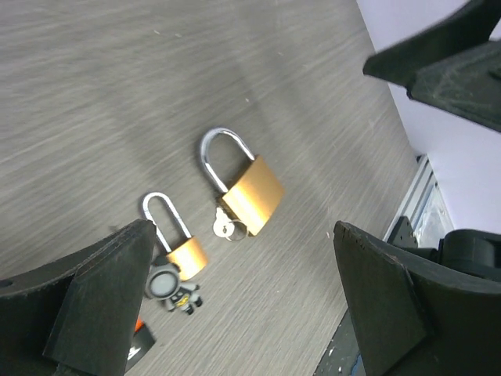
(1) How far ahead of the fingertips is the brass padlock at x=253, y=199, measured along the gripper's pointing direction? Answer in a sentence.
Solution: The remaining forward travel before the fingers are even with the brass padlock at x=253, y=199 is 4 inches.
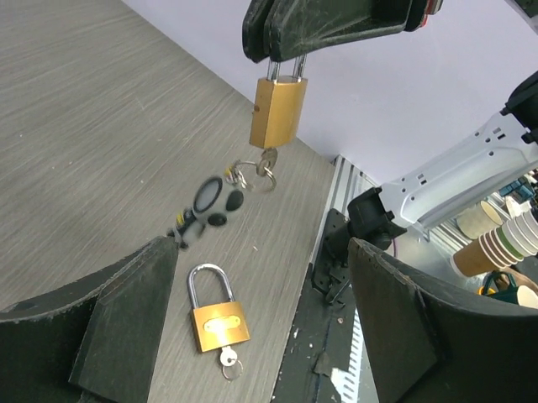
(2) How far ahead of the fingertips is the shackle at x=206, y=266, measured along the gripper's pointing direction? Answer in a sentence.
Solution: The remaining forward travel before the fingers are even with the shackle at x=206, y=266 is 5 inches.
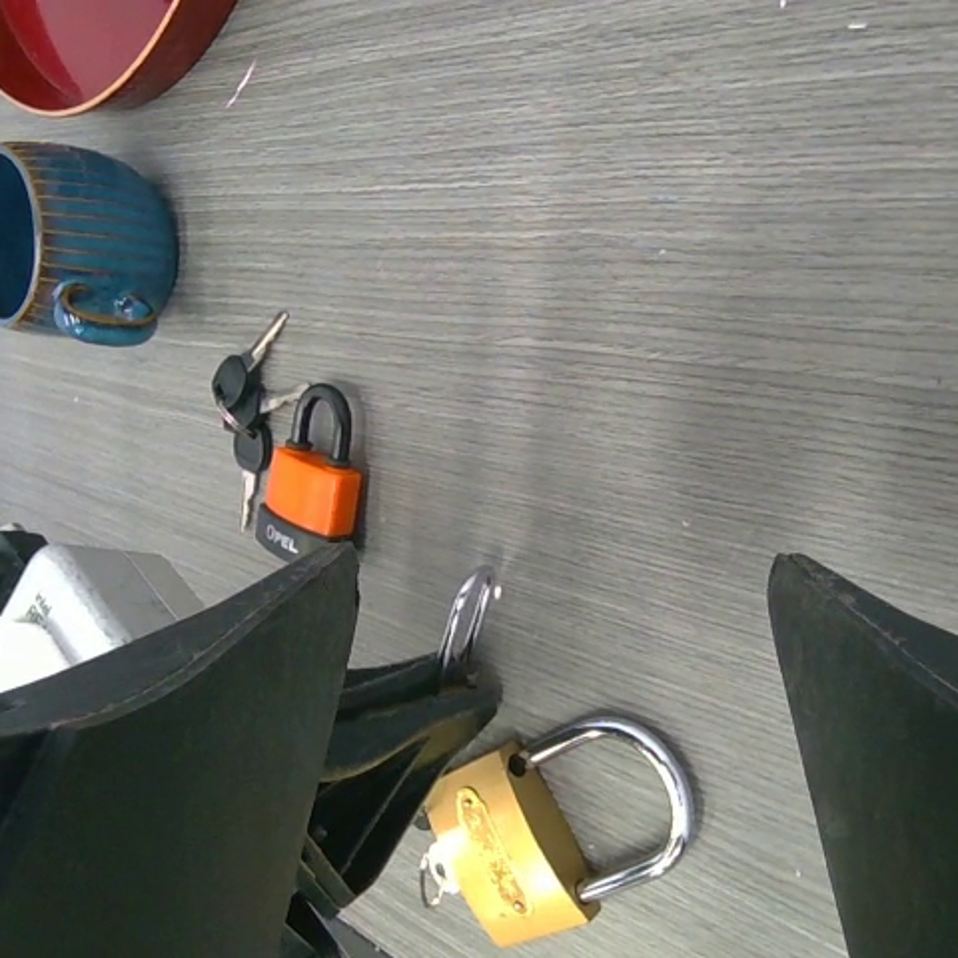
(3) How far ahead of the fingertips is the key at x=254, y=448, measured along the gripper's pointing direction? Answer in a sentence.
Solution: The remaining forward travel before the fingers are even with the key at x=254, y=448 is 6 inches.
